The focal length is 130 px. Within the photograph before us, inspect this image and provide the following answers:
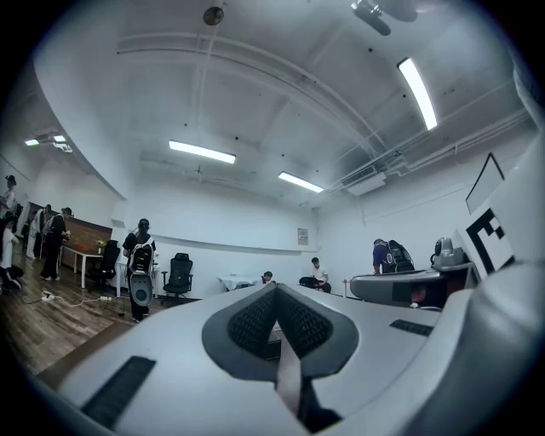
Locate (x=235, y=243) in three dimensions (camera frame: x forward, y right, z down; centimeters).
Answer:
(350.6, -109.6, 68.7)

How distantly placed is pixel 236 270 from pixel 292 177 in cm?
284.2

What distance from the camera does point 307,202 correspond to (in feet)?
14.978

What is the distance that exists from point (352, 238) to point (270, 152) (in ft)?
11.295

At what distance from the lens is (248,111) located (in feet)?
6.436

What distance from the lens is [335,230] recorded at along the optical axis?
4.208 m

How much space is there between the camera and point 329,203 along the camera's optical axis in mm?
4668

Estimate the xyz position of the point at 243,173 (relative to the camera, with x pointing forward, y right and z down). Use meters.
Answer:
(3.552, -0.881, -1.345)

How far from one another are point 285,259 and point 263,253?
80.3cm

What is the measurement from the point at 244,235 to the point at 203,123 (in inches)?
116.72

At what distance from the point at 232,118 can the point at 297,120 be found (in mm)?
1259

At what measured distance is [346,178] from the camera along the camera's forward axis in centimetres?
298.7

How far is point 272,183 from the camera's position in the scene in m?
4.063

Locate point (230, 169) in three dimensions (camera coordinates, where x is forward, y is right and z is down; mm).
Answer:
(3377, -1236, -1400)

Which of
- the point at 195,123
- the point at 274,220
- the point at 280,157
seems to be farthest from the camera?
the point at 274,220

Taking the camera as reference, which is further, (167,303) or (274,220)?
(274,220)

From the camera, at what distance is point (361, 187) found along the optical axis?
2.986m

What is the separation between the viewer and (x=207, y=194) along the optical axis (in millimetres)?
3448

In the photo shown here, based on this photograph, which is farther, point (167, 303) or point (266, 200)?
point (266, 200)

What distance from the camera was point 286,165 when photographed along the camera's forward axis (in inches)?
130.44

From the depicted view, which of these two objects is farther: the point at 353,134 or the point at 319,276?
the point at 319,276

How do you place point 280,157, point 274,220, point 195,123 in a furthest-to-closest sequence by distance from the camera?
point 274,220 > point 280,157 > point 195,123

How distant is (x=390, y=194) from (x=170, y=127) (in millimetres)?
5615
